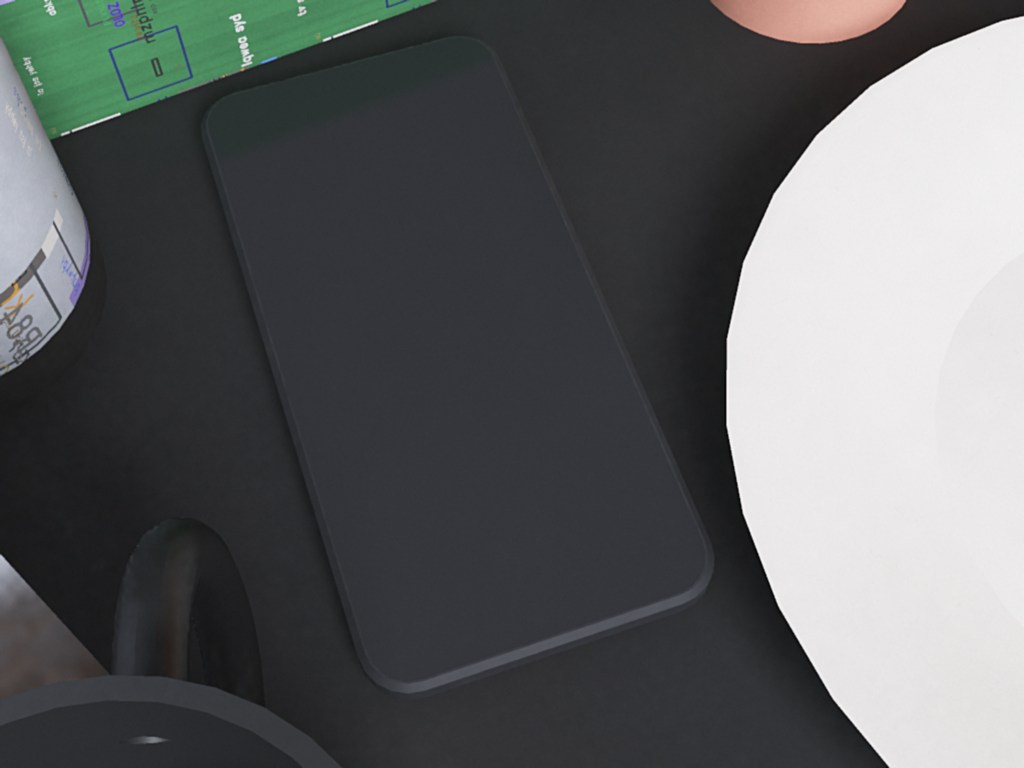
Compute the norm of the vector from point column 101, row 684 to point column 933, row 269. Use millimetres.
218
Estimate the true distance between point column 73, row 302 and point column 527, row 150. Use millimetres.
109
Next: point column 933, row 269 or point column 382, row 667, which is closer to the camera?
point column 382, row 667
For this image, determine the depth of point column 60, row 623. Use millimetres.
227
Tell me whether point column 73, row 302 is closer to the camera than point column 101, row 684. Reply YES or NO.
NO.
If I drew a straight line from point column 60, row 623 to point column 382, row 667, how long would it be, in millimetres?
68
